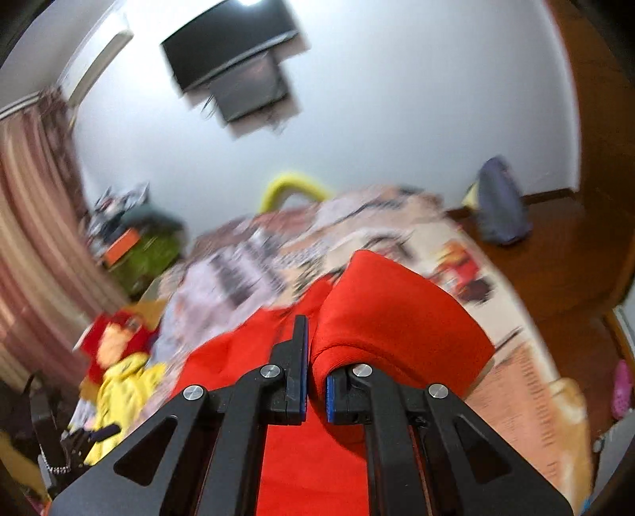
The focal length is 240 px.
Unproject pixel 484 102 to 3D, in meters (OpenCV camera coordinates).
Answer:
(0.960, -0.878, 0.866)

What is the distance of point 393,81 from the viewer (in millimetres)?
935

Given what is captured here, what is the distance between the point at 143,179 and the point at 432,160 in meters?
1.955

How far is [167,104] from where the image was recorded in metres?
1.102

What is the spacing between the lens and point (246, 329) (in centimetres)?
47.0

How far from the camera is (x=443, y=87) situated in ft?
2.907

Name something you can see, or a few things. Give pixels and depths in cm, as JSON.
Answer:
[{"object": "blue-grey bag", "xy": [500, 206], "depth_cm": 96.2}]

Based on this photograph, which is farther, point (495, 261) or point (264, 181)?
point (264, 181)

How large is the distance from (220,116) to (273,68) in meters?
0.392

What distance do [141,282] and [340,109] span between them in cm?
166.6

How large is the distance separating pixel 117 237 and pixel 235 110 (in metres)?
1.075

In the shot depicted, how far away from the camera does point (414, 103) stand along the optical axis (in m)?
0.986

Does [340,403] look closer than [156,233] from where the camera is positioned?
Yes

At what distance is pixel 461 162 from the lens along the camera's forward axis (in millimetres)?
1131

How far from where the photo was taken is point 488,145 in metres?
1.016

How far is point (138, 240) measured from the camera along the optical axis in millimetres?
1319

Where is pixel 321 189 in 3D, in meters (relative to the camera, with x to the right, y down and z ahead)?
(0.069, -0.426, 1.384)

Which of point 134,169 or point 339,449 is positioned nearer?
point 339,449
